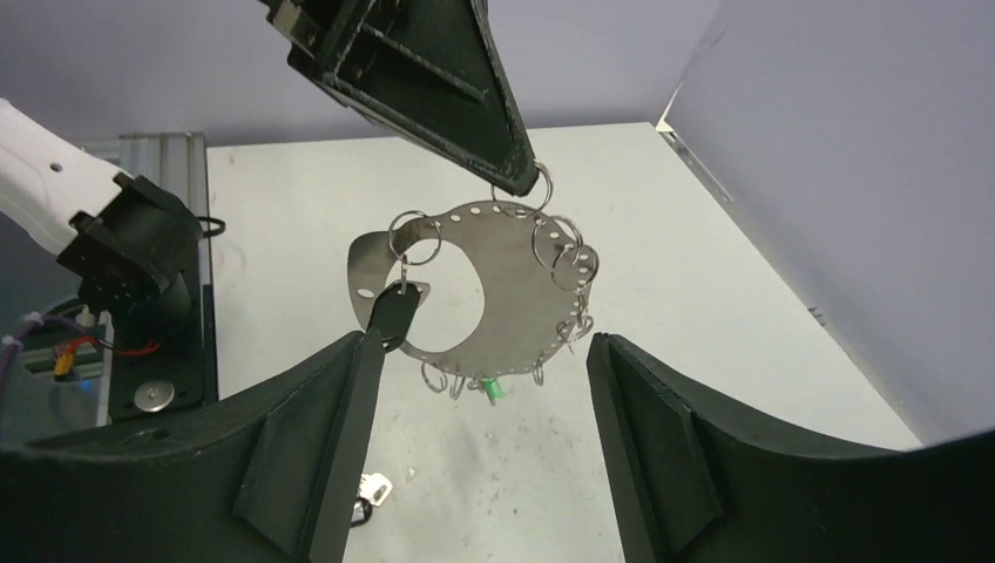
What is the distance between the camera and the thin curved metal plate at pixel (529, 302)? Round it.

Approx. 0.23 metres

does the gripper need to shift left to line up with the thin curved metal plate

Nope

